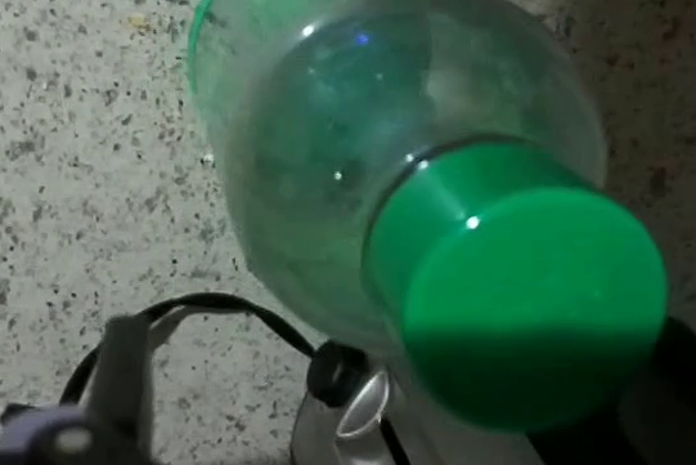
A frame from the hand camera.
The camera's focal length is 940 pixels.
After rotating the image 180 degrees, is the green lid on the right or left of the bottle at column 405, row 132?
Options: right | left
left
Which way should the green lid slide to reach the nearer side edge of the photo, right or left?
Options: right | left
right
